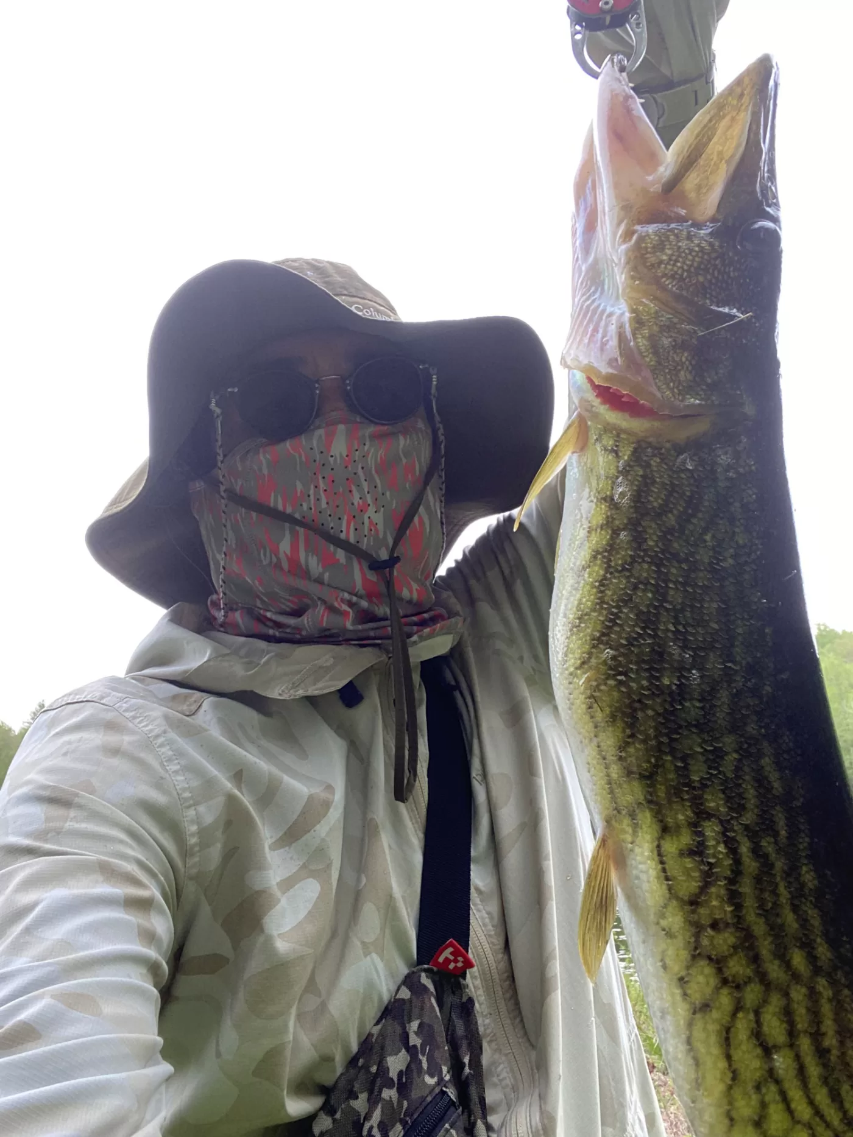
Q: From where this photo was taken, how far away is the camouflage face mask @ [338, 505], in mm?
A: 581
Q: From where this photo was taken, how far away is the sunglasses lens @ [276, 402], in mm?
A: 589
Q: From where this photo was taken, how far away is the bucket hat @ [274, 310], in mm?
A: 591
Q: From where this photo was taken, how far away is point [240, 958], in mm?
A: 446
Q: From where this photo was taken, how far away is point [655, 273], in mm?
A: 469
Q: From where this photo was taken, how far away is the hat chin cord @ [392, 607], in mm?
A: 563
